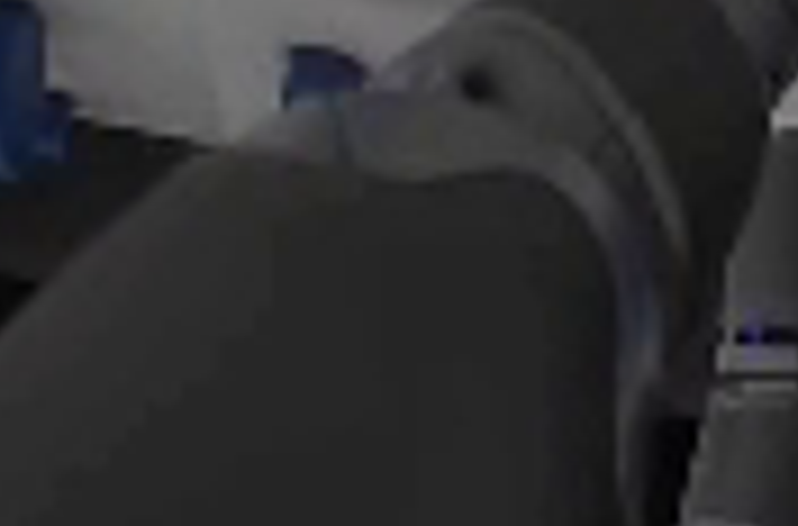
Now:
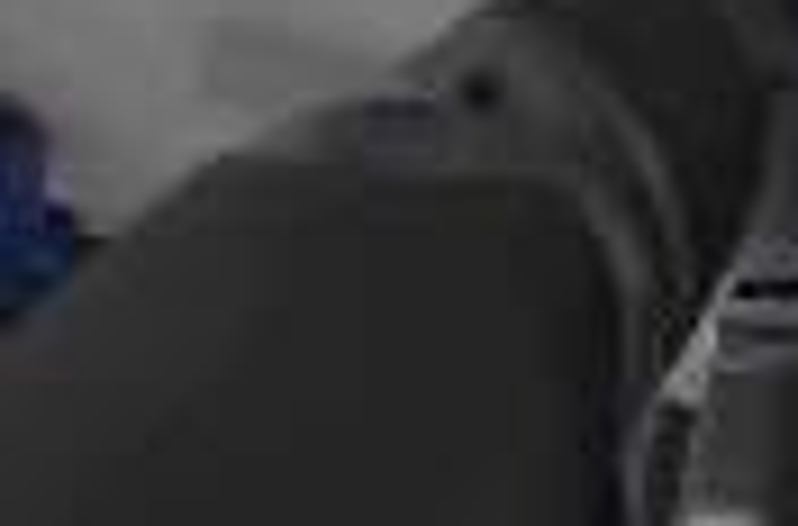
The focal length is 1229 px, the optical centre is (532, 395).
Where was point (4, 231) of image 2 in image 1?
[8, 114]
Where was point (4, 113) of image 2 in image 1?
out of view
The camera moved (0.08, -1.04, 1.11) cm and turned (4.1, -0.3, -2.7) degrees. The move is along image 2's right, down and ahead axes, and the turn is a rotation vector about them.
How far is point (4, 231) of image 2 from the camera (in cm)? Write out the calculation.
Same point in image 1: (8, 114)
Lens distortion: too large to triangulate
Depth: about 24.6 cm
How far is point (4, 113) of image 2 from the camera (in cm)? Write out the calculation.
Same point in image 1: out of view, so can't triangulate
Depth: about 24.8 cm
